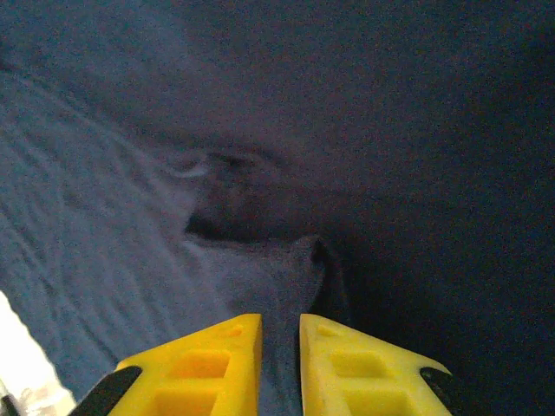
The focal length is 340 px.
Let me know the depth of point (491, 237).

about 9.4 centimetres

Report the depth value at point (72, 331).

about 31.5 centimetres

Please estimate how far point (453, 207) lies from point (491, 237).

about 1.2 centimetres

I'd like the distance from the camera to point (453, 207).

about 9.9 centimetres

Am I right that point (388, 67) is closer to the camera than point (125, 44), or not? Answer yes or no.

yes

